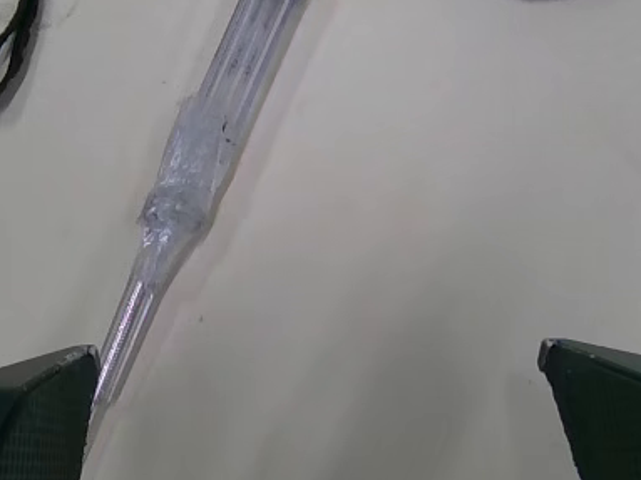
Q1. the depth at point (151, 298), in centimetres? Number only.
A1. 14.0

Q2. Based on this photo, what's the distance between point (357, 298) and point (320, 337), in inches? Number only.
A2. 0.4

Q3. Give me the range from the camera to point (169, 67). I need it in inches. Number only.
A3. 6.6

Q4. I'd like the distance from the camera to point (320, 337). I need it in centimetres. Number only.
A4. 13.8

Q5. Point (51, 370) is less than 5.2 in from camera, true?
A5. Yes.

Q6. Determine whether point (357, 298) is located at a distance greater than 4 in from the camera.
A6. Yes.

